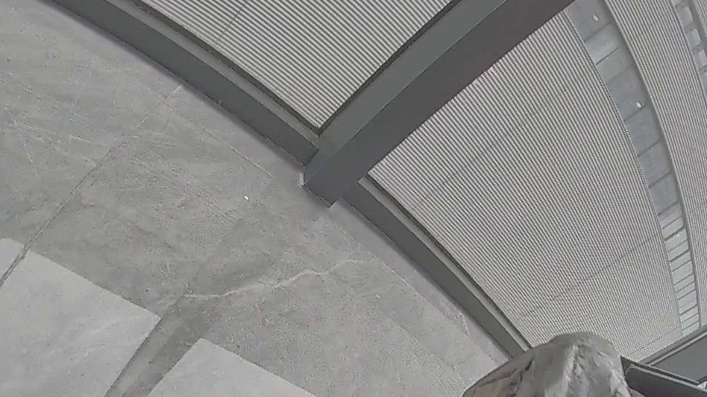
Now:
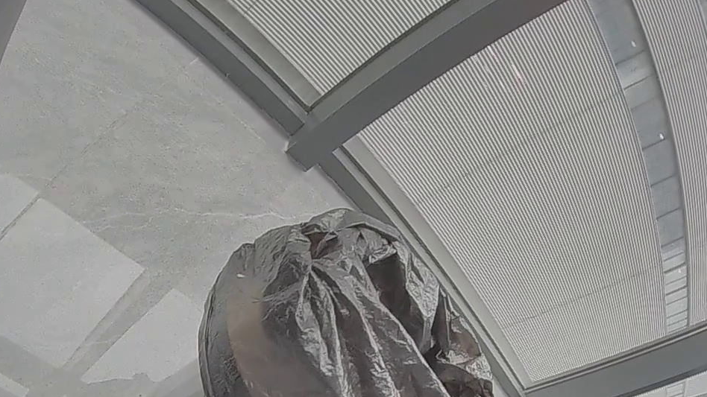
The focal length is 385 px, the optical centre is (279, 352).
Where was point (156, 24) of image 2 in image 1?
[125, 52]
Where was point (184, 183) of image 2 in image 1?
[192, 253]
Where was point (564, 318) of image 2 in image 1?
[609, 324]
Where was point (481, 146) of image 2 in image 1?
[516, 152]
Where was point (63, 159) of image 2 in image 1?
[9, 250]
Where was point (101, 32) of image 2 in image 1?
[55, 65]
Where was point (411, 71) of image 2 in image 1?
[446, 72]
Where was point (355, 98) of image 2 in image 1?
[381, 113]
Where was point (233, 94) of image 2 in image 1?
[230, 126]
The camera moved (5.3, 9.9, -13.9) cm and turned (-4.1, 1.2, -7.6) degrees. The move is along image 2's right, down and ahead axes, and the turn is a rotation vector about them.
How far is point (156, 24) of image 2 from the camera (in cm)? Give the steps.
Same point in image 1: (125, 52)
Lens distortion: too large to triangulate
Depth by eye ≈ 58.3 cm
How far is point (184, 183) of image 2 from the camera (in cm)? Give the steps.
Same point in image 1: (192, 253)
Lens distortion: too large to triangulate
Depth by eye ≈ 49.5 cm
